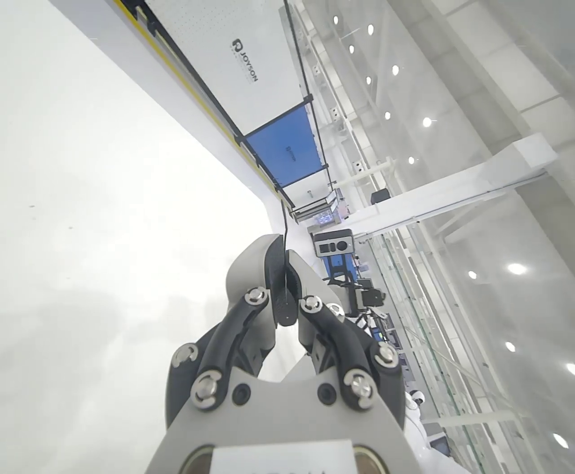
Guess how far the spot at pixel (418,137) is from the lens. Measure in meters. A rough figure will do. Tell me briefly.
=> Roughly 3.8 m.
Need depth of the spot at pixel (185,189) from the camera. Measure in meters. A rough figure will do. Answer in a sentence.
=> I'd estimate 0.4 m.
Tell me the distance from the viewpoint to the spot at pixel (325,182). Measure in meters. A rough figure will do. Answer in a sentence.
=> The depth is 3.6 m.
